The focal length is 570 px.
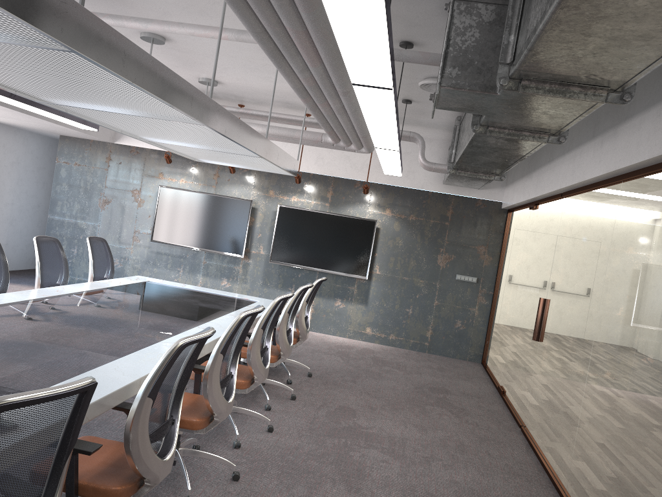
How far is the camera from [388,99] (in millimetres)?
3092

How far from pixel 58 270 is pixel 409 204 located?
5236mm

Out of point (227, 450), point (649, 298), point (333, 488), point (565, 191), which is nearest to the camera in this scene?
point (649, 298)

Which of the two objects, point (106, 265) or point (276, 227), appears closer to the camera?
point (106, 265)

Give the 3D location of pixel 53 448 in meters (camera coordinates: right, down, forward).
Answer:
(-0.90, 0.65, 1.86)

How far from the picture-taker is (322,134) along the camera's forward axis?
7459 millimetres

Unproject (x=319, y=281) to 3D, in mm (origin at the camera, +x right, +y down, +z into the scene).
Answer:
(-123, 362, 6226)

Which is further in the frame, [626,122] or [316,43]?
[626,122]

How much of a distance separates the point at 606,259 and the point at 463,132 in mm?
2472

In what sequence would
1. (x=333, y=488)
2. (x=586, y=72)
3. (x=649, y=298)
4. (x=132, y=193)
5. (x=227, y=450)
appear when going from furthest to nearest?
(x=132, y=193)
(x=227, y=450)
(x=333, y=488)
(x=649, y=298)
(x=586, y=72)

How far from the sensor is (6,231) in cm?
1021

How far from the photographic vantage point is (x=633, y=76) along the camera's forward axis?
9.08ft

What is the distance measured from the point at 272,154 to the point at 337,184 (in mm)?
3340

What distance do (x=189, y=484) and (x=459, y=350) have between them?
6353 mm

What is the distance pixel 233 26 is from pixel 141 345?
2959 millimetres

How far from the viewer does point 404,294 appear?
9123mm

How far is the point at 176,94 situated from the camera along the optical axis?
3.49 metres

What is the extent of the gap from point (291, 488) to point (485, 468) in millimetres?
1761

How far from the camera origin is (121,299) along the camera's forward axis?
211 inches

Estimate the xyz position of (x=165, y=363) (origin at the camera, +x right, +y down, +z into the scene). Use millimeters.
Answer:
(-706, 489, 2441)

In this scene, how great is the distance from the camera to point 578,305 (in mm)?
4740

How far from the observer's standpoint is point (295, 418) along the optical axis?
5.10 m

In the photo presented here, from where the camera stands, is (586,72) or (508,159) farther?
(508,159)
